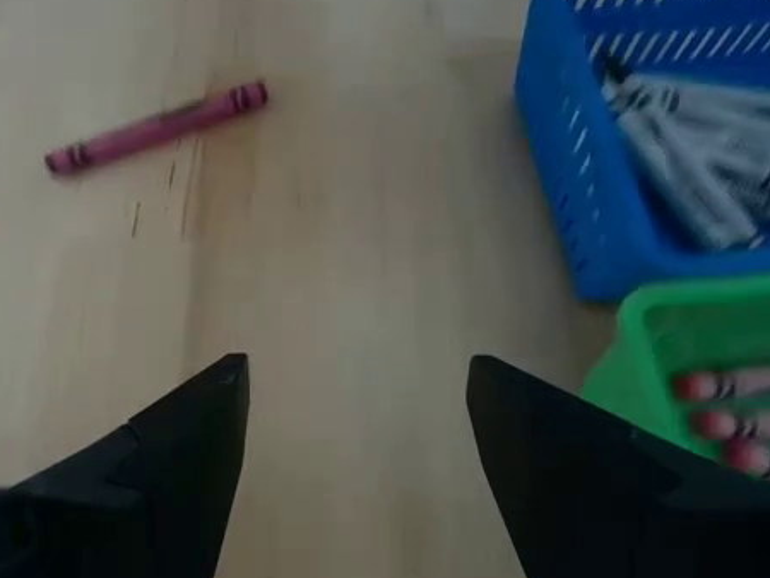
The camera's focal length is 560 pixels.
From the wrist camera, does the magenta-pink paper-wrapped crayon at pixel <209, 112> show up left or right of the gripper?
left
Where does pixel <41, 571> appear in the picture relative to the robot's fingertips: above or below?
below
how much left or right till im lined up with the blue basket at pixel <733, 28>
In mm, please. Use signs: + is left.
-141
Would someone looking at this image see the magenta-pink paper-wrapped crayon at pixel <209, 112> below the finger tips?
no
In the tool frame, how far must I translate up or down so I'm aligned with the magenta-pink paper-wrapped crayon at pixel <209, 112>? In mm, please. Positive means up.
47
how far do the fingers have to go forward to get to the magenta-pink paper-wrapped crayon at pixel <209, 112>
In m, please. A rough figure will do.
0.12
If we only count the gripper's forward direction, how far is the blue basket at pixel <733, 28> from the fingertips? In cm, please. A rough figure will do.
12
